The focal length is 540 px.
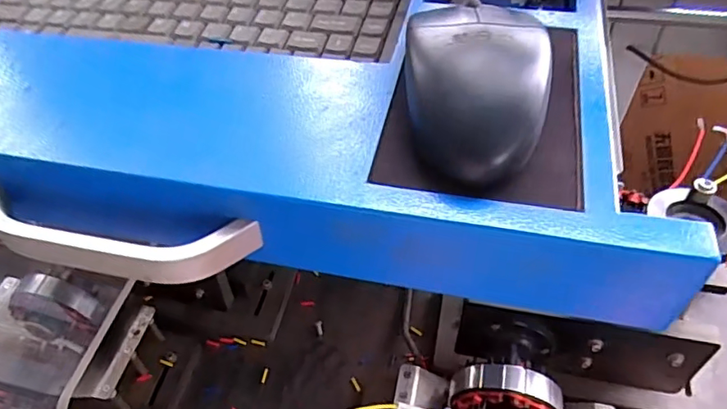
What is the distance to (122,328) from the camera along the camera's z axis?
518mm

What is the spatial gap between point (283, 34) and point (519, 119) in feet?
0.57

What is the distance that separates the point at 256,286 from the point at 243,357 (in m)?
0.08

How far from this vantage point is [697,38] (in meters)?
0.50

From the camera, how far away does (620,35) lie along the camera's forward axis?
510mm

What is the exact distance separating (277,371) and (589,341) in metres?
0.30

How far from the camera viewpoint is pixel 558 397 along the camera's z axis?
0.44 metres

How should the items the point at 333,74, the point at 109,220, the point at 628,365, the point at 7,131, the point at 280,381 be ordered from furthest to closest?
the point at 280,381, the point at 628,365, the point at 333,74, the point at 109,220, the point at 7,131

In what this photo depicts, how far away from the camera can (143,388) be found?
0.52 m

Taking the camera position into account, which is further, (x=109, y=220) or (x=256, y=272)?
(x=256, y=272)

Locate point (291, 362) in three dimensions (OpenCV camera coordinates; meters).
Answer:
(-0.077, 0.166, 0.554)

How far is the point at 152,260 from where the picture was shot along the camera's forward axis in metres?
0.21

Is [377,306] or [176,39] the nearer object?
[176,39]

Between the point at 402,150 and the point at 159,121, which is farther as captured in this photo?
the point at 159,121

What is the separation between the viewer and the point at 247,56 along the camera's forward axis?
0.32 meters

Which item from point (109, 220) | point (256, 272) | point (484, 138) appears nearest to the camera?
point (484, 138)

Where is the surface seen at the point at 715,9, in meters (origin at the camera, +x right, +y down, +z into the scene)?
(0.279, -0.155, 0.466)

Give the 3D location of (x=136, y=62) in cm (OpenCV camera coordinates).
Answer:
(-12.9, -7.9, 30.1)

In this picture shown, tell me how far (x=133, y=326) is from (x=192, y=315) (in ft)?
0.24

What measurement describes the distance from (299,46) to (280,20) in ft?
0.10

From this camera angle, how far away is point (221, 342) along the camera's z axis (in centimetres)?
56.9

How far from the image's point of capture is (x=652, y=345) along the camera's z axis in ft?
1.48

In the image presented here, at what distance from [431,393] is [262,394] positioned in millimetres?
173
